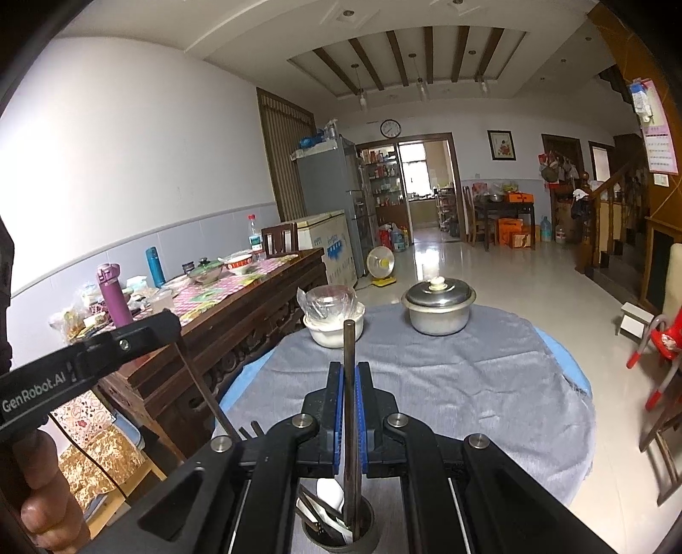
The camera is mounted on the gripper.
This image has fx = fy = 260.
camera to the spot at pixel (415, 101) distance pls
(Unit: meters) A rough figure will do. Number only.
3.6
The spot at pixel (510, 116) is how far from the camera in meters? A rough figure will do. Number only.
3.1
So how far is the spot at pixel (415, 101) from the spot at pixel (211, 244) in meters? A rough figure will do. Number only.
4.3
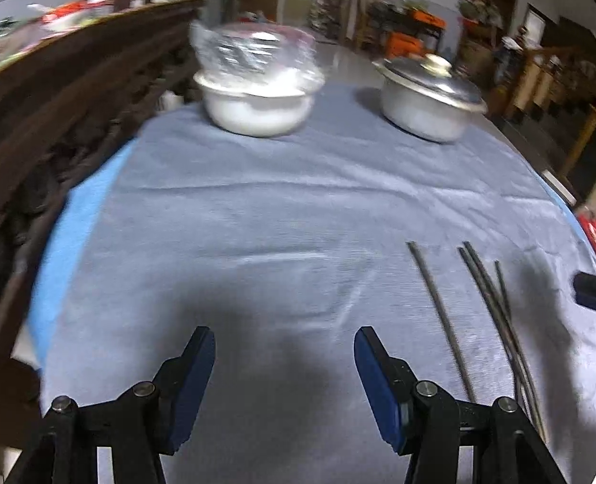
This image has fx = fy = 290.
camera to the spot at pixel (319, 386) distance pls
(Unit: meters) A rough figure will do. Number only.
0.2
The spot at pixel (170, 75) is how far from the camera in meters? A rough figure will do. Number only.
0.5
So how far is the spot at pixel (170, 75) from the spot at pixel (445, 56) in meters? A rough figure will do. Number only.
4.8
